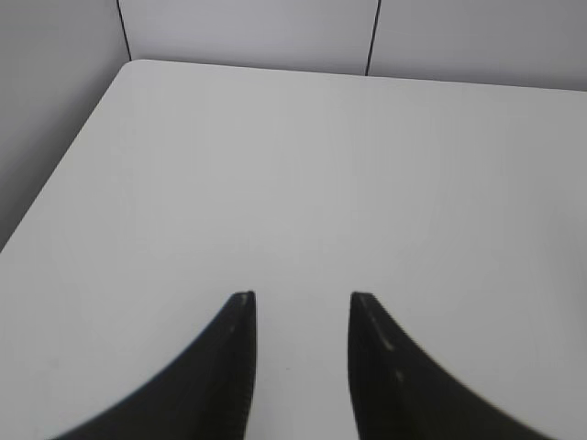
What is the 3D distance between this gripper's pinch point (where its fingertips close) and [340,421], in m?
0.27

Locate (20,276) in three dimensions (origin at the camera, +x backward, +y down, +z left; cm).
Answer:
(-43.3, 6.8, 25.9)

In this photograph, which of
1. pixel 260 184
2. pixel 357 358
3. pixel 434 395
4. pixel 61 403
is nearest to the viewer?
pixel 434 395

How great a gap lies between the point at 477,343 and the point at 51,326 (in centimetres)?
37.4

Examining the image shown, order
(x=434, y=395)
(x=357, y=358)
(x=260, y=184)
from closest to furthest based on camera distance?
(x=434, y=395) → (x=357, y=358) → (x=260, y=184)

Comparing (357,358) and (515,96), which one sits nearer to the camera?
(357,358)

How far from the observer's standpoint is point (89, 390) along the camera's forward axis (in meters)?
0.36

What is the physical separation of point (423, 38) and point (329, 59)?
0.15 metres

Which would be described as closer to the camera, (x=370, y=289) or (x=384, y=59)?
(x=370, y=289)

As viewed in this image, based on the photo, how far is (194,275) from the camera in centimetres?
44.5

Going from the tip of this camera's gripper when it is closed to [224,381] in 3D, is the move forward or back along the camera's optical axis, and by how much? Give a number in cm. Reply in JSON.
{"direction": "back", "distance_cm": 4.1}

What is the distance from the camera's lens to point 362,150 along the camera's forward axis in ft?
1.97

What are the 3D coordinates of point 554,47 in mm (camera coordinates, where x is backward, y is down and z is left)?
(-701, -243, -401)

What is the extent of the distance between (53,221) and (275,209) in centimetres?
23.7

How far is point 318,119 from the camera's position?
25.54 inches

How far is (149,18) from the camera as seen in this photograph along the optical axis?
28.05 inches

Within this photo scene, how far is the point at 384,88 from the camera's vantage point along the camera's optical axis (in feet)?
2.35

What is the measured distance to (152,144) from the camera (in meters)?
0.59

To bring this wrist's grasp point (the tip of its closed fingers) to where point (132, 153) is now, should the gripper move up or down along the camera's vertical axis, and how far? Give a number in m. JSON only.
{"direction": "up", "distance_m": 0.097}

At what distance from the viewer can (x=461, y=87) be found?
722 mm

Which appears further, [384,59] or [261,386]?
[384,59]

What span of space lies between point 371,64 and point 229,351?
71.4 centimetres

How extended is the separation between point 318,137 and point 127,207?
0.26 metres

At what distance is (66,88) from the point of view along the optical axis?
60.3cm

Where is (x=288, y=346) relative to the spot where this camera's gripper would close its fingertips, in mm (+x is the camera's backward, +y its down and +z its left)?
(-275, 92, 7)

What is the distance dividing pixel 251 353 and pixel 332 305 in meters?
0.33

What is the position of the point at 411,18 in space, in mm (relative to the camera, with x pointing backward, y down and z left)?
(-685, -281, -178)
